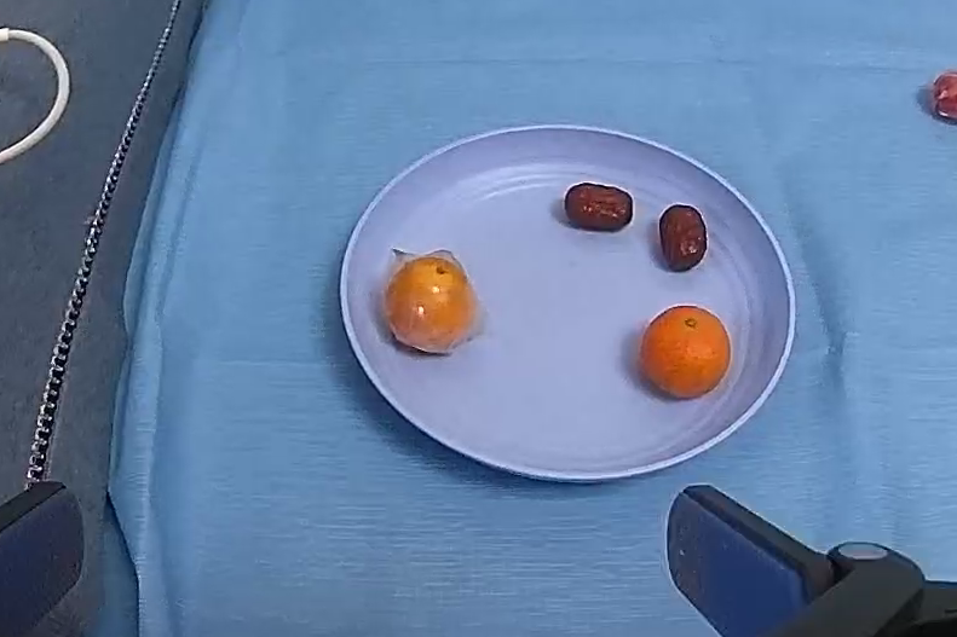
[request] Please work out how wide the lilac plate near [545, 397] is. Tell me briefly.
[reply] Somewhere near 20 cm.
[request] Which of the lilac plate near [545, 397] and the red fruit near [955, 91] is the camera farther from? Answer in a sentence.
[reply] The red fruit is the more distant one.
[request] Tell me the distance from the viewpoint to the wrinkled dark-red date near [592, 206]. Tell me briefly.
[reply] Approximately 43 cm.
